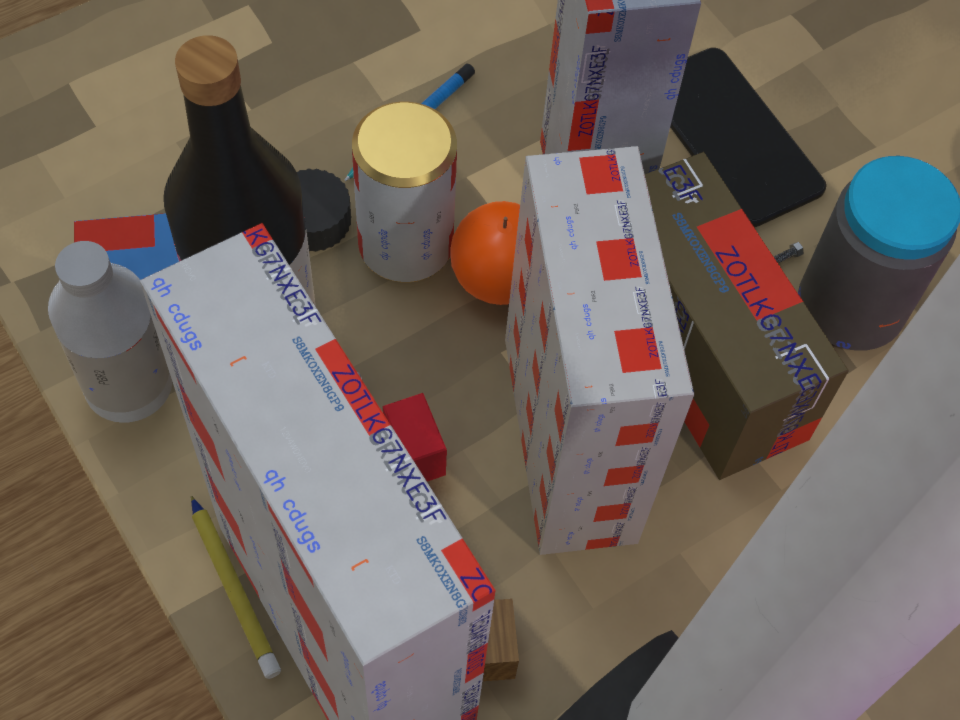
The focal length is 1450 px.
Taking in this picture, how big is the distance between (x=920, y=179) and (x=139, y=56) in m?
0.569

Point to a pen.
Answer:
(235, 591)

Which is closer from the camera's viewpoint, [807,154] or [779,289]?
[779,289]

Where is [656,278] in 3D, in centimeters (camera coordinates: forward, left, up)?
(76.1, -9.2, 4.3)

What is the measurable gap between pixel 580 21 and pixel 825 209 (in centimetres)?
27.6

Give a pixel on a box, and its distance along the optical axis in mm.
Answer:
(616, 75), 893 mm

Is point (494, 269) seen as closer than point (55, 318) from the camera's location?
No

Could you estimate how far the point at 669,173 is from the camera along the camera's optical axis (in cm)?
92.9

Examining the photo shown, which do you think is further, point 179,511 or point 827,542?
point 179,511

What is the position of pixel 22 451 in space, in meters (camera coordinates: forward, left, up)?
(1.583, 0.498, -0.100)

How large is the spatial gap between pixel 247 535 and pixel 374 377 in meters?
0.228

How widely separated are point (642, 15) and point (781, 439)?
280 millimetres

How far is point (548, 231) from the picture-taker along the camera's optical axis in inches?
30.41

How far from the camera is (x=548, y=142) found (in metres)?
1.024

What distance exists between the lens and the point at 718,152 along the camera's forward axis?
1.052 metres

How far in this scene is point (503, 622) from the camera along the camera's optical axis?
851 millimetres

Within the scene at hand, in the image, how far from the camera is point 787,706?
545 mm

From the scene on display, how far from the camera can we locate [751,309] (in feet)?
2.901

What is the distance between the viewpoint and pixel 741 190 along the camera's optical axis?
1.038 metres
